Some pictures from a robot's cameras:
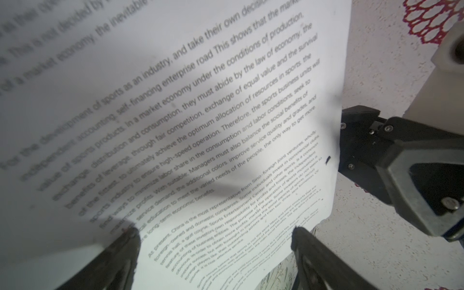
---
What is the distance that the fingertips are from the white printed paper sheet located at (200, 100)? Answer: Around 0.073 m, I'd say.
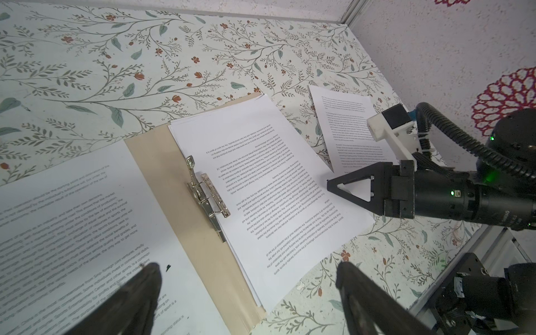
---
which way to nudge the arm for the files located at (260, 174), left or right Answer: Right, that's it.
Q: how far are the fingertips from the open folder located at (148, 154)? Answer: roughly 0.259 m
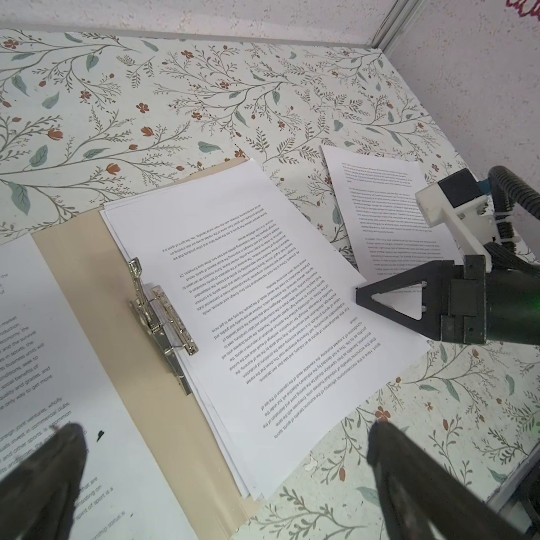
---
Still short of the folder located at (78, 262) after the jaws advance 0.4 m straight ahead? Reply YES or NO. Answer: NO
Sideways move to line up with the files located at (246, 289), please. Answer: Should be 0.020 m to the right.
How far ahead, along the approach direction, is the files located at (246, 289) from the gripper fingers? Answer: 0.232 m or so.
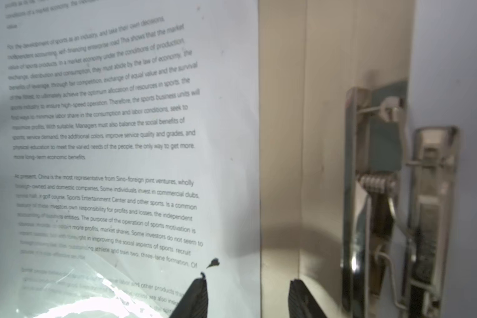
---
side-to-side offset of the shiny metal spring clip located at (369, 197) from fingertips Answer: 0.047 m to the right or so.
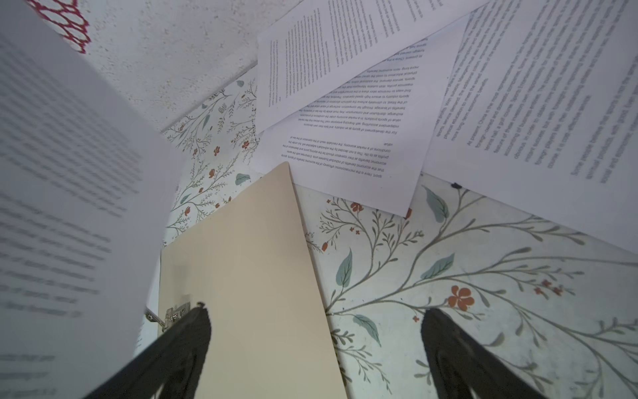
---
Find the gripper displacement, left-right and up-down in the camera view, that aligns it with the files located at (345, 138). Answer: That's 0.035 m to the right and 0.026 m up.
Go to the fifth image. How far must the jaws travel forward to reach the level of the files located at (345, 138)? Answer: About 0.190 m.
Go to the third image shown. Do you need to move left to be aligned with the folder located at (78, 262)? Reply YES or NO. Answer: YES
